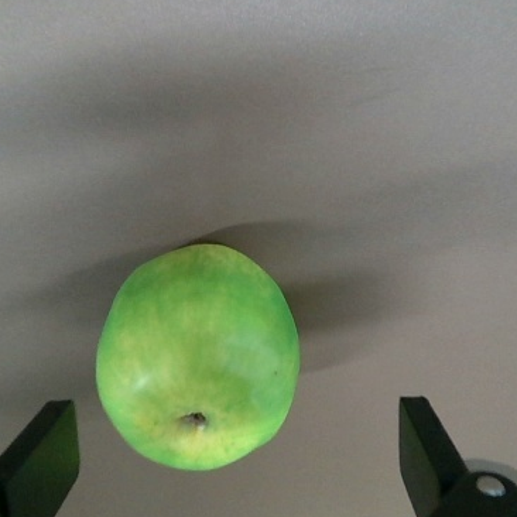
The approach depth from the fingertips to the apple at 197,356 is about 0.022m.
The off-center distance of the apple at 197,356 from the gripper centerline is 0.015m to the left.
